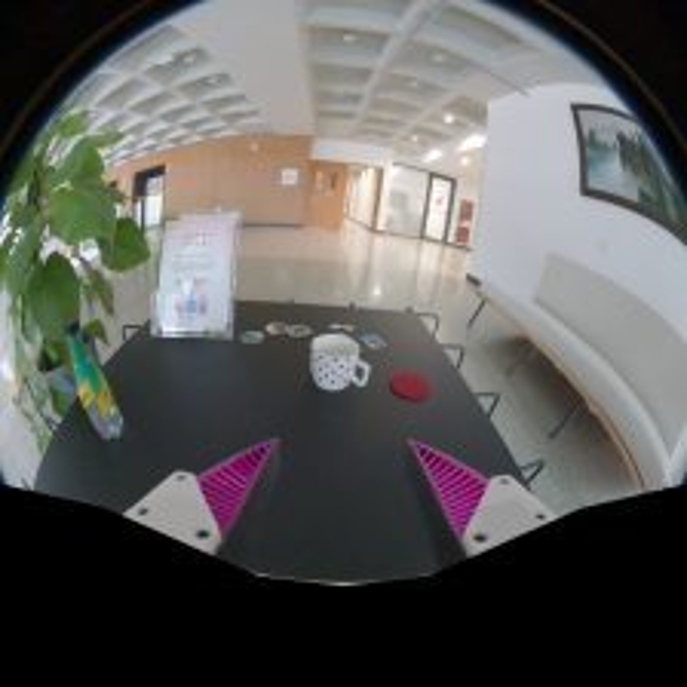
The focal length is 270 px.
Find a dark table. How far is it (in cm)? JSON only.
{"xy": [308, 461], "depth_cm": 36.5}
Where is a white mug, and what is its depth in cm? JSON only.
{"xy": [335, 366], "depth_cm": 49.0}
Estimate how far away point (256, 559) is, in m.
0.214
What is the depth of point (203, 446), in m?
0.352
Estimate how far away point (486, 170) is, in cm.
271.7
